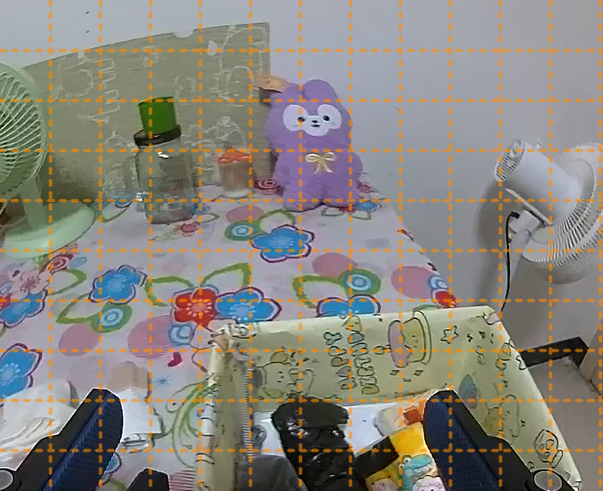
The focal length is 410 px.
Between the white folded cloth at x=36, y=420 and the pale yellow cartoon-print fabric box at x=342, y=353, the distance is 23.9 cm.
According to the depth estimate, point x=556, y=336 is 117.0 cm from the camera.
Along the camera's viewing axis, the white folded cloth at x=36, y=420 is 24.5 cm out.
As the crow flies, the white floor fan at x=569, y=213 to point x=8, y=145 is 89.6 cm.
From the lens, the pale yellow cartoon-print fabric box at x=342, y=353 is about 27.0 cm away.
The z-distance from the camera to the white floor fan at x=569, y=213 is 63.5 cm.
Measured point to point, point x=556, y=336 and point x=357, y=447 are 122.3 cm apart.
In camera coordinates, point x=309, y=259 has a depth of 50.8 cm.
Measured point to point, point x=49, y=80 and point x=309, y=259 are 55.1 cm apart.
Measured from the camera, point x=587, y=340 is 117.3 cm away.
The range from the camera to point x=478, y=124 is 75.5 cm.
